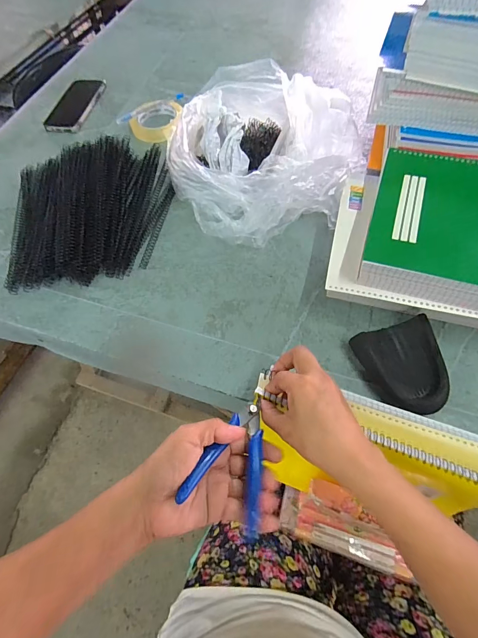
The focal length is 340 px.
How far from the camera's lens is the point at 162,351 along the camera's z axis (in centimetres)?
44.2

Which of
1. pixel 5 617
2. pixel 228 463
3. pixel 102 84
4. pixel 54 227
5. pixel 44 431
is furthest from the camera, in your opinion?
pixel 44 431

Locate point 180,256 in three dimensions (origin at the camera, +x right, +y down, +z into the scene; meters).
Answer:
(-0.090, -0.096, 0.515)

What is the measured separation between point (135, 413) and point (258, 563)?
95.7cm

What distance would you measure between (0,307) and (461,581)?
610 mm

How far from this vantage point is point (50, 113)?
0.721 metres

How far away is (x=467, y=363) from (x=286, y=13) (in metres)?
1.009

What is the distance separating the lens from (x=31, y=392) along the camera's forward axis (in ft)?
4.379

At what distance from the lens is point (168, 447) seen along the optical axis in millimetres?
273

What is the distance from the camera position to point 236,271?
19.54 inches

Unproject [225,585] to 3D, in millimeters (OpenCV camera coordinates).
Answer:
(-18, 338, 425)

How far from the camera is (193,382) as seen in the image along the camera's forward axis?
16.53 inches

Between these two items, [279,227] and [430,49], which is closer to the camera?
[430,49]

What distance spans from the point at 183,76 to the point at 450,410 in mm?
869

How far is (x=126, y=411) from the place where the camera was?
129.5 cm

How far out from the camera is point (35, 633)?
9.08 inches

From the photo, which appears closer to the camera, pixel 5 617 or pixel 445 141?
pixel 5 617

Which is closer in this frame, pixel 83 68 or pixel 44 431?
pixel 83 68

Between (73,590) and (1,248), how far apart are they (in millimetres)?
524

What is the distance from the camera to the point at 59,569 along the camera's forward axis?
0.799 feet

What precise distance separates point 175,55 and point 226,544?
104.6cm

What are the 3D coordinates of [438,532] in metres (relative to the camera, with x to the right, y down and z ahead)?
(0.153, 0.163, 0.257)

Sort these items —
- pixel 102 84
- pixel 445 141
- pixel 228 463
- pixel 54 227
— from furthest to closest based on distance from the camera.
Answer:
pixel 102 84 → pixel 54 227 → pixel 445 141 → pixel 228 463
